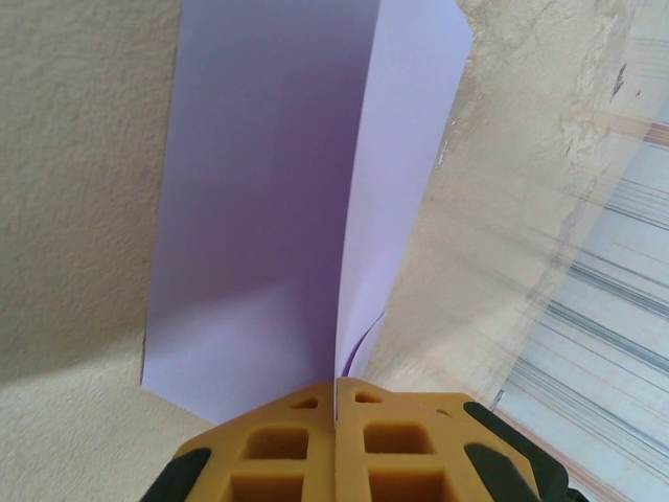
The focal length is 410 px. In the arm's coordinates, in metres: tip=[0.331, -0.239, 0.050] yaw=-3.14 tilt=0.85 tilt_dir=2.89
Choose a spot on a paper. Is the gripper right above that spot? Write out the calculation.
Paper: pixel (252, 234)
Going straight down, the gripper lands at: (284, 357)
Offset right in the picture ~ 0.000 m
Offset up in the picture ~ 0.035 m
Picture right, in the arm's axes = (cos(yaw), sin(yaw)) = (cos(-3.14), sin(-3.14)) = (-1.000, -0.002)
Picture up, in the arm's axes = (-sin(yaw), cos(yaw)) = (0.002, -1.000)
Move = offset right * picture right + offset up * picture up = 0.000 * (-1.000, -0.002) + 0.035 * (0.002, -1.000) = (0.000, -0.035) m
Goal = tip + move = (0.331, -0.239) + (0.000, -0.035) = (0.331, -0.274) m
Length of the move = sqrt(0.000**2 + (-0.035)**2) = 0.035 m
Lined up (within 0.02 m)? 0.035 >= 0.02, so no
